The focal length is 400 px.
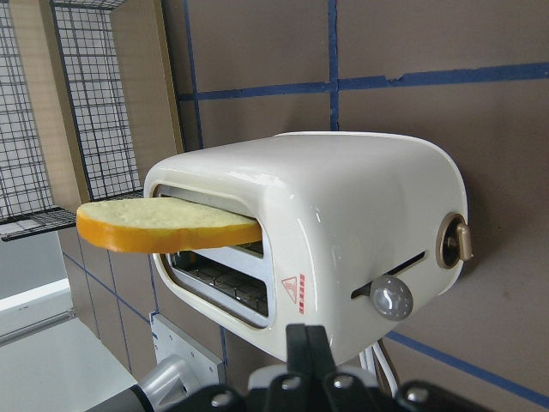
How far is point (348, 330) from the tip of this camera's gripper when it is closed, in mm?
65

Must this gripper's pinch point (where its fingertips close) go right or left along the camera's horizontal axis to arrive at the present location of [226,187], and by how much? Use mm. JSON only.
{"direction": "left", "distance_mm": 44}

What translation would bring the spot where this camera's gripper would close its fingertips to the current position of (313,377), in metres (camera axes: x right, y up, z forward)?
(0.000, 0.007, -0.039)

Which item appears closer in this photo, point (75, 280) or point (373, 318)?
point (373, 318)

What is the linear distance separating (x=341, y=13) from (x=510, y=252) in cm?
24.0

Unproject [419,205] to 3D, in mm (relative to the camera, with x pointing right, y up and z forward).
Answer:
(90, -1, 254)

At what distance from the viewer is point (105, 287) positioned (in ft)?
3.620

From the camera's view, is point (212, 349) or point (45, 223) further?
point (212, 349)

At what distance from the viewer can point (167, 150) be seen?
0.610 m

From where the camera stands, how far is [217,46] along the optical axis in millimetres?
485

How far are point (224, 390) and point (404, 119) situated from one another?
0.278 meters

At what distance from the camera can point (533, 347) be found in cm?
29.4

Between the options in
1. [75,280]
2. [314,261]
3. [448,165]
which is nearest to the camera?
[314,261]

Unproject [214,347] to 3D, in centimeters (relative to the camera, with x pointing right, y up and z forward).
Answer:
(-11.3, -24.9, 68.7)

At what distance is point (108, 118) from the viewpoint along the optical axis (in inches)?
28.56

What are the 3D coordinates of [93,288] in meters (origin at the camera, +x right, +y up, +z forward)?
(-0.561, -0.258, 1.197)

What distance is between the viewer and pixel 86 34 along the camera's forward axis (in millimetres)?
700

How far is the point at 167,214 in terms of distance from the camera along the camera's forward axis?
0.811 feet

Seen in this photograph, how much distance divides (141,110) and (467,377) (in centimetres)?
57.5

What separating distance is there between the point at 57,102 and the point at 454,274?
489 mm

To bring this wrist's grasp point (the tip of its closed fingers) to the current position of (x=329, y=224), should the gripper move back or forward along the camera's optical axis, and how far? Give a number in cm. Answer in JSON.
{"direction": "forward", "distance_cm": 5.0}

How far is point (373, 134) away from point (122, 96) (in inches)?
20.05

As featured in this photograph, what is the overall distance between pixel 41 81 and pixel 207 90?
21.8 centimetres

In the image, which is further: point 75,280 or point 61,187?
point 75,280

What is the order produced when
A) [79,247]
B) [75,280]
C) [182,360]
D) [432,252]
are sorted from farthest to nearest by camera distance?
[75,280] → [79,247] → [182,360] → [432,252]

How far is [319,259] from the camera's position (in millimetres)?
208

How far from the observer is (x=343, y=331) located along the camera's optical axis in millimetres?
216
